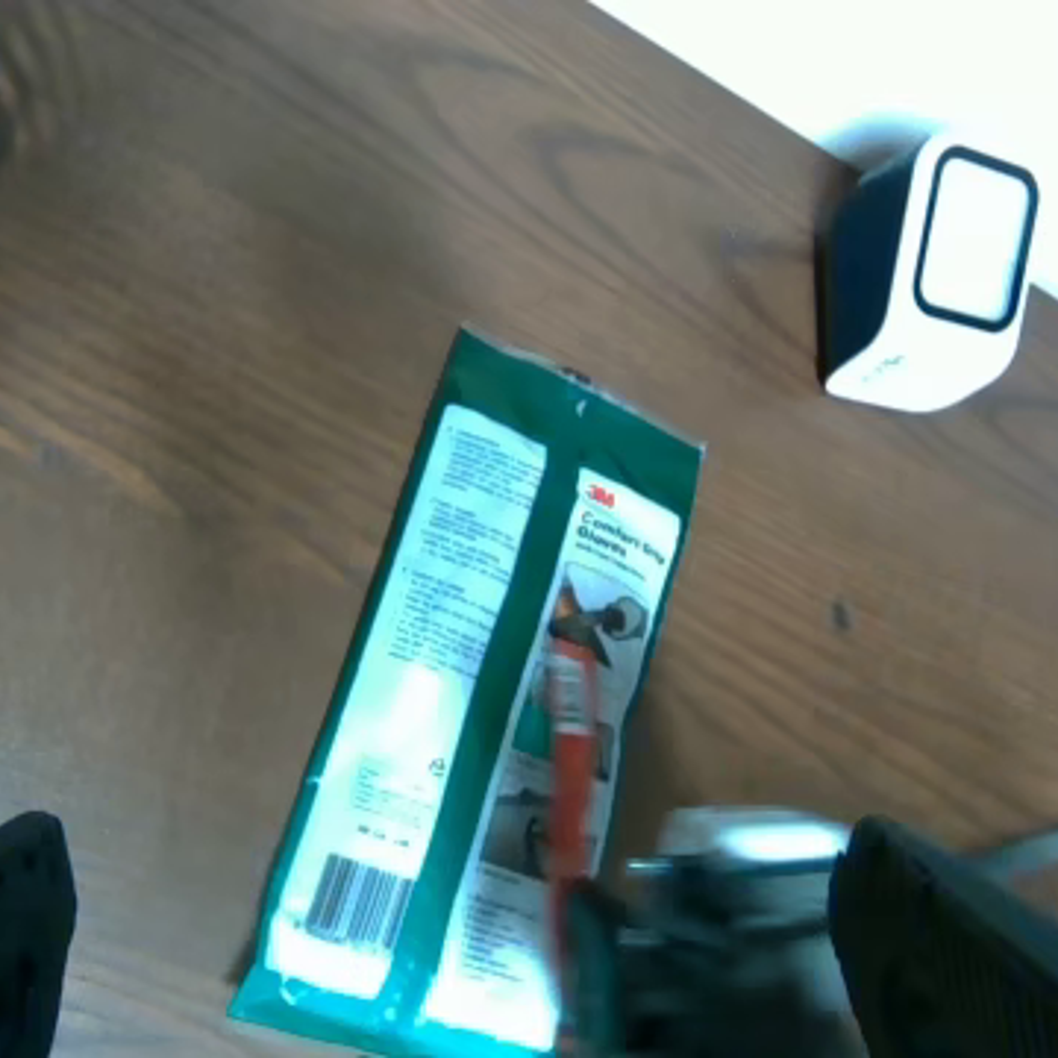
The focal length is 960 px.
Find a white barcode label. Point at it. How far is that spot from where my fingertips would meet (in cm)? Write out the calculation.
Where the fingertips would meet: at (436, 868), depth ≈ 9.5 cm
White barcode label: at (362, 894), depth ≈ 36.7 cm
Ahead = object depth - fingertip depth = 36.7 - 9.5 = 27.2 cm
Right of the fingertips ≈ -3.1 cm
Down from the fingertips ≈ 10.7 cm
Total distance = sqrt(ahead^2 + right^2 + down^2) = sqrt(27.2^2 + (-3.1)^2 + 10.7^2) = 29.4 cm
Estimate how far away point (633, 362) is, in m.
0.476
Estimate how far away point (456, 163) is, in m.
0.461
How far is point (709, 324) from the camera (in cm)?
49.9
